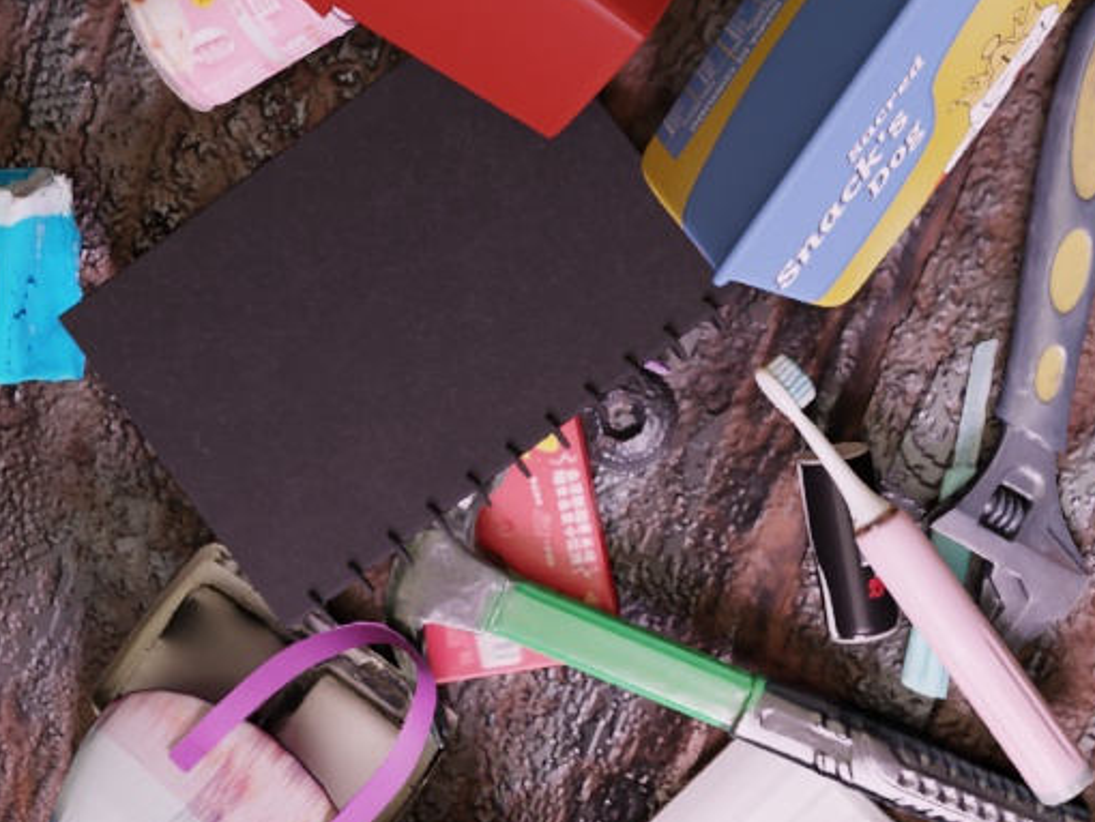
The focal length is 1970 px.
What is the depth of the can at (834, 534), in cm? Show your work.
Edge pixels: (837, 445), (871, 643)
Real size parallel to the image plane ~ 8.6 cm
Size in the image = sqrt((871 - 837)**2 + (643 - 445)**2) = 201 px
Depth = focal length * real size / size in the image = 1970 * 8.6 / 201 = 84.3 cm
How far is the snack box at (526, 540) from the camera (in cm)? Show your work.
Edge pixels: (544, 439), (544, 668)
Real size parallel to the image plane ~ 10.1 cm
Size in the image = 668 - 439 = 229 px
Depth = focal length * real size / size in the image = 1970 * 10.1 / 229 = 86.9 cm
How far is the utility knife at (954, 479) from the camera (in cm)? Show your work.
Edge pixels: (986, 338), (922, 697)
Real size parallel to the image plane ~ 15.5 cm
Size in the image = sqrt((986 - 922)**2 + (697 - 338)**2) = 365 px
Depth = focal length * real size / size in the image = 1970 * 15.5 / 365 = 83.7 cm
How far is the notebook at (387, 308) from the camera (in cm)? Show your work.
Edge pixels: (167, 472), (625, 135)
Real size parallel to the image plane ~ 23.3 cm
Size in the image = sqrt((625 - 167)**2 + (472 - 135)**2) = 569 px
Depth = focal length * real size / size in the image = 1970 * 23.3 / 569 = 80.7 cm
